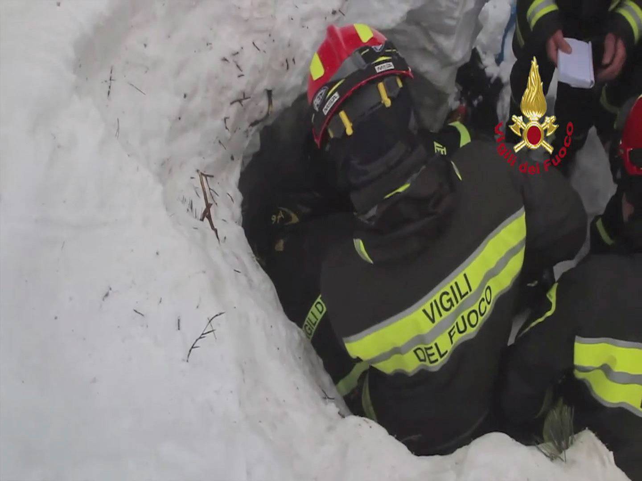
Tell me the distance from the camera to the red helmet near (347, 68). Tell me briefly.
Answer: I'd estimate 1.82 meters.
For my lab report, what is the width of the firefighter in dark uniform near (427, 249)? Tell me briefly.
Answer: About 0.62 meters across.
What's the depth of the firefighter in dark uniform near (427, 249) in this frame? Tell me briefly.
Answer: I'd say 1.78 meters.
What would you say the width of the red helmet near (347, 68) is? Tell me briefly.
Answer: Approximately 0.23 meters.
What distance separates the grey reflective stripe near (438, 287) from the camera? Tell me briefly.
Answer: About 1.78 meters.
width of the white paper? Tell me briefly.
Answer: 0.10 meters or so.
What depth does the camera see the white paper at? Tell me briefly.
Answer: That's 2.18 meters.
